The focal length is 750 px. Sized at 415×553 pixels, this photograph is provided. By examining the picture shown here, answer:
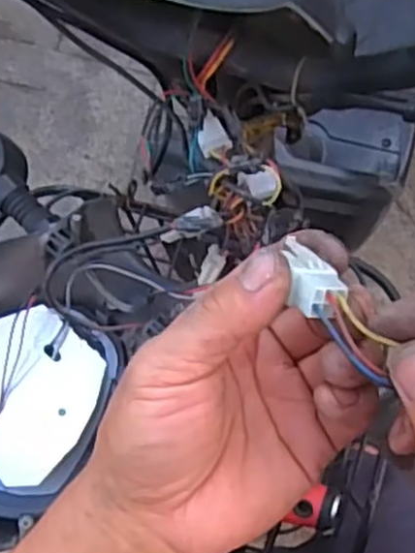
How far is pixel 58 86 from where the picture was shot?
4.338 ft

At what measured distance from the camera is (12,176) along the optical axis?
0.497 meters

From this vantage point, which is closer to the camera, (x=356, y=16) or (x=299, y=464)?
(x=299, y=464)

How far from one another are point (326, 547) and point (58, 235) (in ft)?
0.916

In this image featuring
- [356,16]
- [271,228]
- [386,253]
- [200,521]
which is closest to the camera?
[200,521]

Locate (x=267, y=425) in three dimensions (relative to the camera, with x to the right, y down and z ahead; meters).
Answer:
(0.023, 0.056, 0.282)

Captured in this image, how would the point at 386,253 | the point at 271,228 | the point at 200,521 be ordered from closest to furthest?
1. the point at 200,521
2. the point at 271,228
3. the point at 386,253

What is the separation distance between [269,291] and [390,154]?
720mm

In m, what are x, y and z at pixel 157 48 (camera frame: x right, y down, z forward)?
(-0.029, -0.131, 0.439)

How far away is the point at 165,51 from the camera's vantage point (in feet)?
1.441

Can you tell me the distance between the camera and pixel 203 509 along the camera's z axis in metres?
0.265

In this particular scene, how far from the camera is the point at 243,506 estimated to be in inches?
10.53

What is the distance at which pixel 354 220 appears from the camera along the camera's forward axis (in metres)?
0.671

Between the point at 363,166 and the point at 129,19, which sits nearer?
the point at 129,19

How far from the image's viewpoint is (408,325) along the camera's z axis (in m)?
0.226

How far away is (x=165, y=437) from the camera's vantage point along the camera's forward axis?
0.250 meters

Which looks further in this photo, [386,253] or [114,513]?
[386,253]

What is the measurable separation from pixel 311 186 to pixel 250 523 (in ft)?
1.328

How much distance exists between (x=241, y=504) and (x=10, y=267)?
0.275 m

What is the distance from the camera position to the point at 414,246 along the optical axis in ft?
3.867

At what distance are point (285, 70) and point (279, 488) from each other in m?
0.244

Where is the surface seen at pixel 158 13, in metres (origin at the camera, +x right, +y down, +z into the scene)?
(-0.027, -0.148, 0.429)

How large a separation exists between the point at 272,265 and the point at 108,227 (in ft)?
0.903
